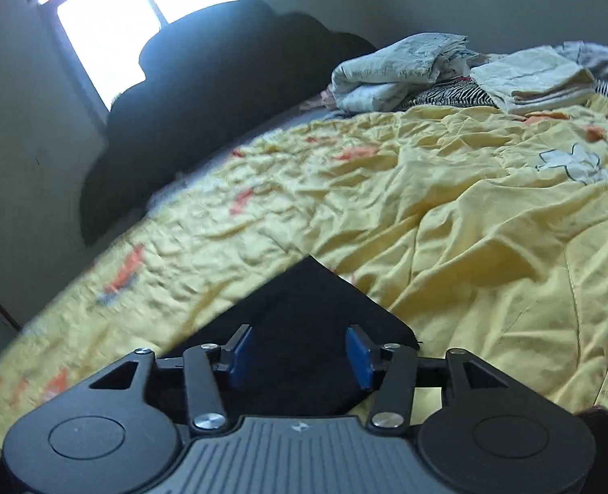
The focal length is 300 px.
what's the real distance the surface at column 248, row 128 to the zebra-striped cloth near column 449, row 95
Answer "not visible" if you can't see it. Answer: 110.6 cm
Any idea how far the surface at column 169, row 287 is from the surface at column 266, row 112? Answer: 132.8 cm
